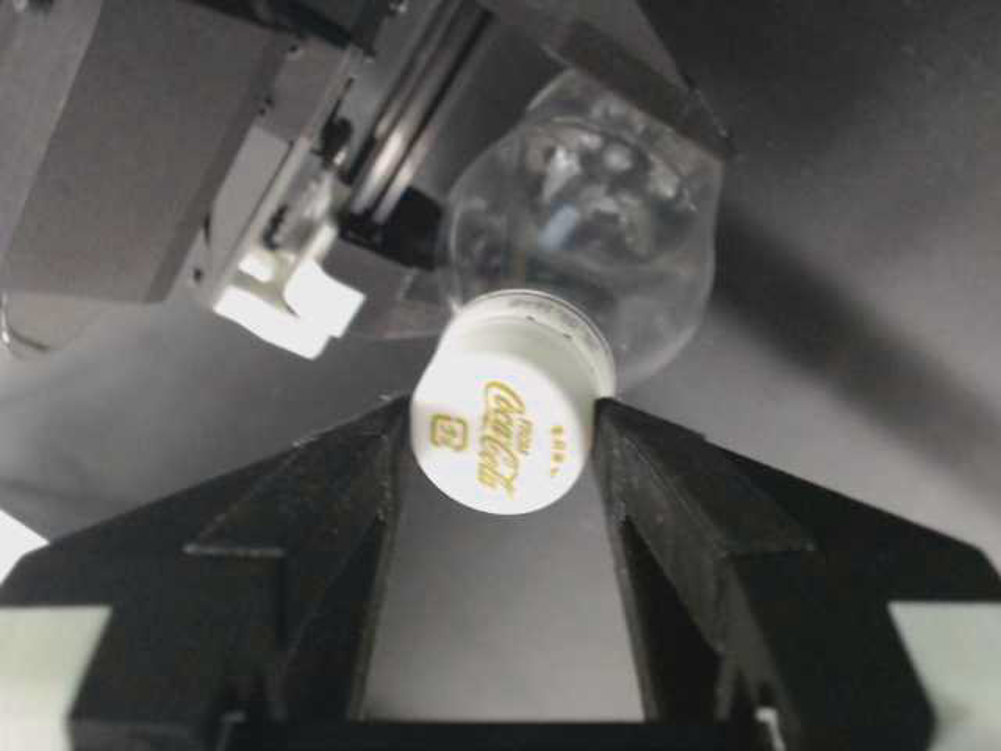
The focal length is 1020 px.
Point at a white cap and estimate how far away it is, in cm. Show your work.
Position in the image: (512, 382)
Edge pixels: (462, 503), (562, 303)
Size in pixels = sqrt((562 - 462)**2 + (503 - 303)**2) = 224 px
Real size ~ 3.7 cm
Distance = focal length * real size / size in pixels = 1020 * 3.7 / 224 = 16.8 cm
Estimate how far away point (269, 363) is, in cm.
40.6
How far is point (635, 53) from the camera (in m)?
0.241
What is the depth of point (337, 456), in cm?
12.0
